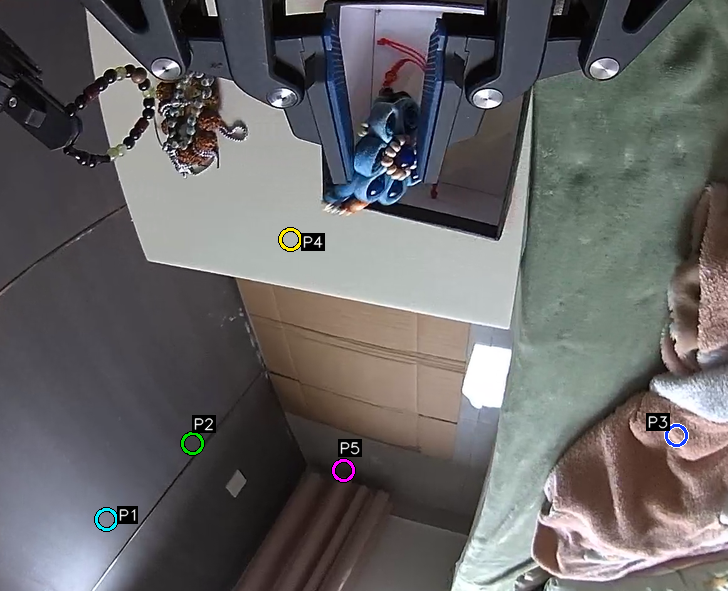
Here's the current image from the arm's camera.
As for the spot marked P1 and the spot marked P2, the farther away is the spot marked P2.
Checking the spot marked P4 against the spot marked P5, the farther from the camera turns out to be the spot marked P5.
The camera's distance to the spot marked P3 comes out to 8.4 inches.
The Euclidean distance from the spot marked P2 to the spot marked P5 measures 30.9 inches.
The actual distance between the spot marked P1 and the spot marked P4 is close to 38.5 inches.
